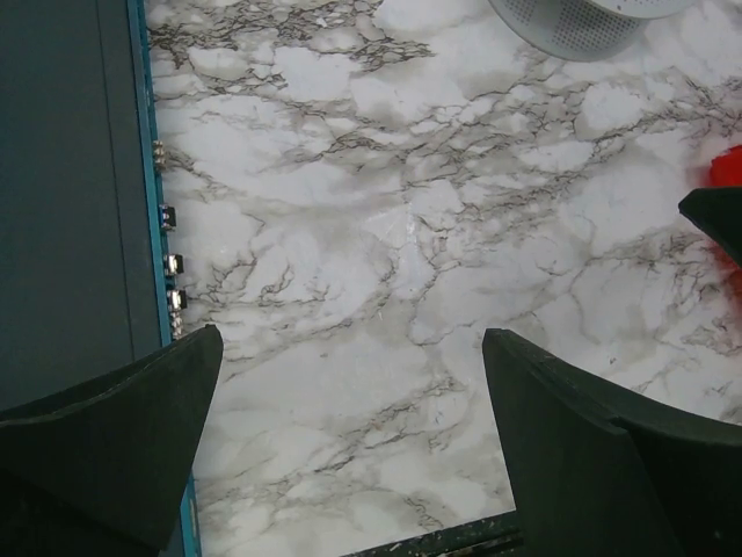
**Question:** Scrolling through this picture from its lower end, which of the marble or the white perforated spool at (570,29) do you come across first?
**Answer:** the marble

**Question:** True or false: from the camera, it is false that the white perforated spool is right of the marble?
**Answer:** false

**Question:** To lose sight of the white perforated spool as quickly as possible by panning, which way should the camera go, right or left?
**Answer:** left

**Question:** If fog creeps into the image from the bottom edge, which of the marble or the white perforated spool is swallowed first?
**Answer:** the marble

